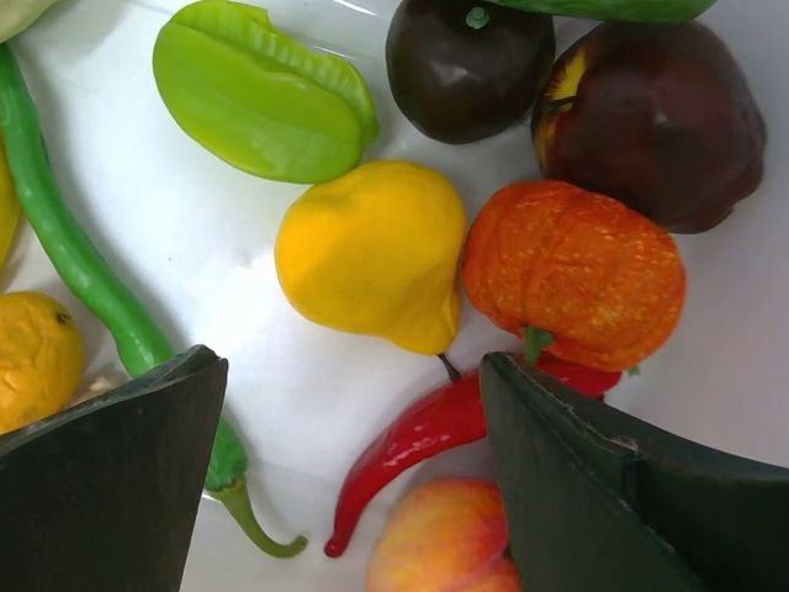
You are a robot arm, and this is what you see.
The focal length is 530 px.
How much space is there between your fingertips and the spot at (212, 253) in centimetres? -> 12.3
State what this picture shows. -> It shows a robot gripper's dark fingers over an assortment of colourful fruits and vegetables on a white surface.
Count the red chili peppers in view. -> There is one red chili pepper.
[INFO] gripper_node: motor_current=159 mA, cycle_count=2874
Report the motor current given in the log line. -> The motor current is 159 mA.
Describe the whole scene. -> Various colourful fruits and vegetables, which look like artificial ones, lie on a glossy white surface. Among them are a yellow pear-shaped fruit, an orange pumpkin, long green and red peppers, and some dark purple pieces. Two dark gripper fingers reach in from the bottom of the picture.
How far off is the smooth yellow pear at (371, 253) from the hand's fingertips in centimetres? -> 5.0
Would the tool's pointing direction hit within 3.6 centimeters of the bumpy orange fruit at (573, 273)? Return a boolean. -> False
